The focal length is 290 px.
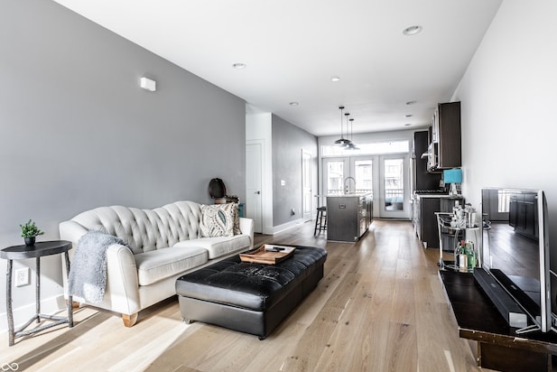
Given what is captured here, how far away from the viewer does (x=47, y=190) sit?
8.41 ft

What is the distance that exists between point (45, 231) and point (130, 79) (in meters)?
1.83

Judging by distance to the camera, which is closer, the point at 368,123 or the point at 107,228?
the point at 107,228

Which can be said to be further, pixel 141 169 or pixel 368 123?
pixel 368 123

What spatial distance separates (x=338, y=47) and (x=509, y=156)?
84.1 inches

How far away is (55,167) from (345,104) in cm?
483

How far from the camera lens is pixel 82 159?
9.32 ft

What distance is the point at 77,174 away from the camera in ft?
9.15

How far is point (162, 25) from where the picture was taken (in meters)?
3.00

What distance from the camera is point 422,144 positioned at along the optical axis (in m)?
7.02

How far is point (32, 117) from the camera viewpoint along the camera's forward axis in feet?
8.18

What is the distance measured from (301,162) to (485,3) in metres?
5.84

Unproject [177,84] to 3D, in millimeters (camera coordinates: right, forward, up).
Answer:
(-1384, 3981, 1393)

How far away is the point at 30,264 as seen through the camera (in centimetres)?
245

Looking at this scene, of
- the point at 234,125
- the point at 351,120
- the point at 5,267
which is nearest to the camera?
the point at 5,267

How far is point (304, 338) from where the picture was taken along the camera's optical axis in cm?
205

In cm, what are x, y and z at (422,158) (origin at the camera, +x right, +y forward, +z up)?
(349, 694, 67)

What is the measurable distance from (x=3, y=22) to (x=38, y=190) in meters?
1.36

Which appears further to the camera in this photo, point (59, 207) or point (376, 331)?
point (59, 207)

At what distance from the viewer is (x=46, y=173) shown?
2563 millimetres

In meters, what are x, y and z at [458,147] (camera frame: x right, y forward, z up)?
(2.85, 4.55, 0.61)

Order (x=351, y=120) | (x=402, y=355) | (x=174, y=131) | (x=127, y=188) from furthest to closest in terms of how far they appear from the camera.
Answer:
(x=351, y=120), (x=174, y=131), (x=127, y=188), (x=402, y=355)

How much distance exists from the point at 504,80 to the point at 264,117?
4.69 m
